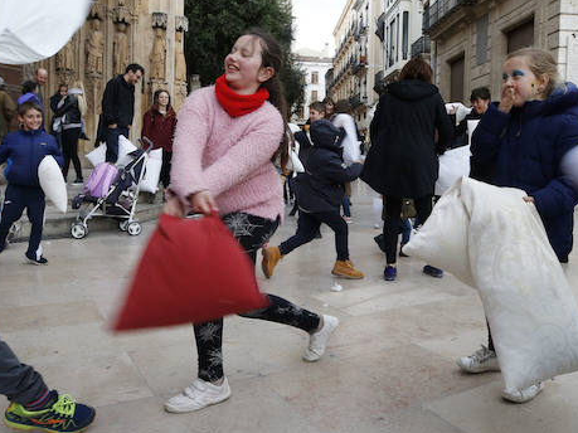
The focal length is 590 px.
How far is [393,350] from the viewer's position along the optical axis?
3.48 meters

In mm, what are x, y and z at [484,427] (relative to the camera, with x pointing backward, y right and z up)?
(-2570, 841, -897)

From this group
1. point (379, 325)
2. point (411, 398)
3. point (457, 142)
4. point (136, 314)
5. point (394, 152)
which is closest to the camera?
point (136, 314)

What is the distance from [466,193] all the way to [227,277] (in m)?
1.17

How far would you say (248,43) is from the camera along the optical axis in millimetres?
2575

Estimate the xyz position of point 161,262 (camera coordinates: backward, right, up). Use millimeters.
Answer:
(-2040, -429, -151)

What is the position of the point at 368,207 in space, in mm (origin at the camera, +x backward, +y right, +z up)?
(-11770, 1607, 207)

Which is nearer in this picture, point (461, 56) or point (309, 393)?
point (309, 393)

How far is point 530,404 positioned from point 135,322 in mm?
1870

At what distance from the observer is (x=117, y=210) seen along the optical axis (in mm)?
7633

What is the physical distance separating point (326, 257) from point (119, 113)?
388cm

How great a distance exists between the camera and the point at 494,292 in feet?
8.04

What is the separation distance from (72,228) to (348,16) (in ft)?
214

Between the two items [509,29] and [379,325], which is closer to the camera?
[379,325]

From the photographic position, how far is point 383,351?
346 centimetres

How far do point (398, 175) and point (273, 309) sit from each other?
2.50 meters

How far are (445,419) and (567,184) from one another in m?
1.20

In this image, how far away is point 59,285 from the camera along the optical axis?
4925mm

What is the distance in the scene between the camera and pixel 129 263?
19.0ft

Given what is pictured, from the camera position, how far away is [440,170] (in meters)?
5.81

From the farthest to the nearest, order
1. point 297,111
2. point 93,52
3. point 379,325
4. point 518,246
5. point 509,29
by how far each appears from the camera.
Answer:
point 297,111
point 509,29
point 93,52
point 379,325
point 518,246

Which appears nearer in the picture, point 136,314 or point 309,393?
point 136,314

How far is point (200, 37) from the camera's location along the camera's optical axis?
24.9m
